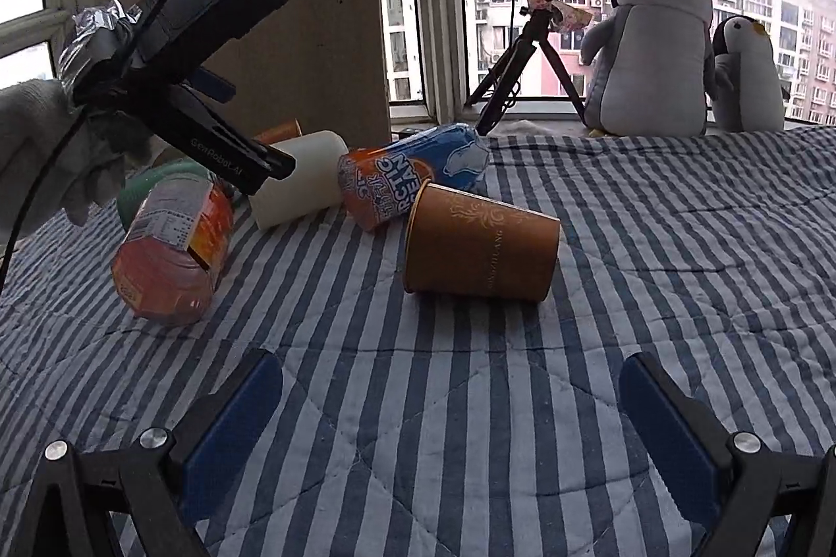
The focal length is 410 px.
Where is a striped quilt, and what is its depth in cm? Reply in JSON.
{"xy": [448, 469], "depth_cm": 16.2}
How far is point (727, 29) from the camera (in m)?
0.456
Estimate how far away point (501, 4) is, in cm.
54.4
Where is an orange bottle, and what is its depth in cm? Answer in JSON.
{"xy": [167, 267], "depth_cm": 22.1}
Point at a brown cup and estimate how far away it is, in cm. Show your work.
Location: (466, 243)
Edge pixels: (407, 236), (557, 249)
Span in pixels = √((557 − 407)² + (249 − 236)²) = 151 px
Actual span ≈ 8.6 cm
Distance = focal length × actual span ÷ span in pixels = 410 × 8.6 ÷ 151 = 23.4 cm
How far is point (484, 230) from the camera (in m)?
0.229
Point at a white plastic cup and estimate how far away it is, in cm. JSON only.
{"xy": [313, 187], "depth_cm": 34.9}
